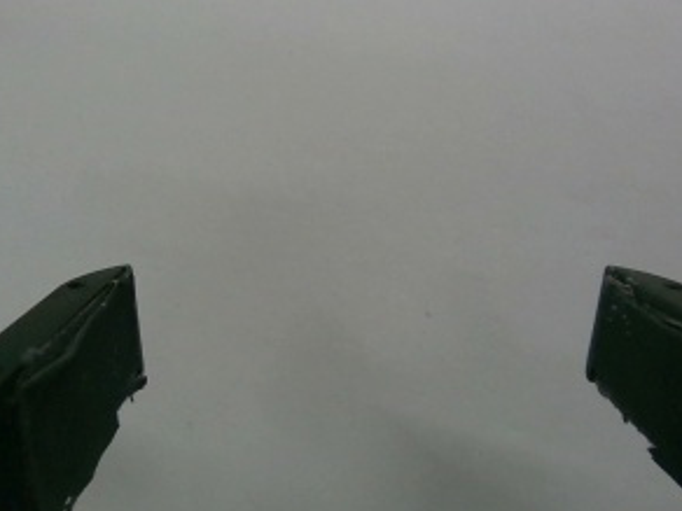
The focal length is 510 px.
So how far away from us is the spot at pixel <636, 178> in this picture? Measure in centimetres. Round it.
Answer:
Around 19 cm
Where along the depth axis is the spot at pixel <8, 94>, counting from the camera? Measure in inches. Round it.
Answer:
Around 8 in
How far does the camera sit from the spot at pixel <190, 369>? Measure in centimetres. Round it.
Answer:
Around 14 cm
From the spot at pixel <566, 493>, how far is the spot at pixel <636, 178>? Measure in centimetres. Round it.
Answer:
Around 12 cm
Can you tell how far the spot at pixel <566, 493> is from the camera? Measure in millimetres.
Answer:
Around 127 mm
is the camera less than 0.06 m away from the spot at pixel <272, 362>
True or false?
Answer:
False
